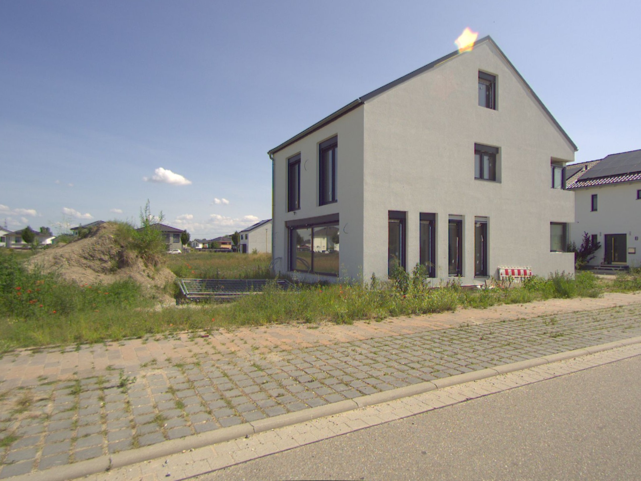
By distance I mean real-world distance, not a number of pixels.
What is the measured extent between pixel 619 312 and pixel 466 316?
376 cm

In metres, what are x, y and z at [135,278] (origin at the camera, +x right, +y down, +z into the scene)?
(-4.96, 0.99, 10.63)

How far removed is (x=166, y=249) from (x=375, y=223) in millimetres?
6844

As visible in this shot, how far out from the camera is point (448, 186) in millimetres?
14719

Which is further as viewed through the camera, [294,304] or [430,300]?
[430,300]

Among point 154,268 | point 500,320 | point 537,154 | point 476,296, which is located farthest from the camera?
point 537,154

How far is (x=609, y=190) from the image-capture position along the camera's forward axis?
28456 millimetres

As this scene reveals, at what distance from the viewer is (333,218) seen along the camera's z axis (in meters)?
14.7

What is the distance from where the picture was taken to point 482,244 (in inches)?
624

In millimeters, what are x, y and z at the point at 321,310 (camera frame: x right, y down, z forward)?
(22, 1390, 8129)

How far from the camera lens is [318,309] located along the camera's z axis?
813 cm

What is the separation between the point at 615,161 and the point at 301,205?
26.9m

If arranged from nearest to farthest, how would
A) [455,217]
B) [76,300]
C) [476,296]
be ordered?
[76,300] → [476,296] → [455,217]

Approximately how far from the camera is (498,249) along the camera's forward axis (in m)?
16.1

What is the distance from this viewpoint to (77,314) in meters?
6.99

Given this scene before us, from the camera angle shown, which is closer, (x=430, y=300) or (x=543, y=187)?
(x=430, y=300)

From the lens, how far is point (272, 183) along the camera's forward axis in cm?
1952

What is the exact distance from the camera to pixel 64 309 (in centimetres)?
731

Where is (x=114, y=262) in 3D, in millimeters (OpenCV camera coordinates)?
(-5656, 572, 10886)

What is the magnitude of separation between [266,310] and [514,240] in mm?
12967

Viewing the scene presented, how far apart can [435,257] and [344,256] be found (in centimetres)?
346

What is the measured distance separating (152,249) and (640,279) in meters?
17.5
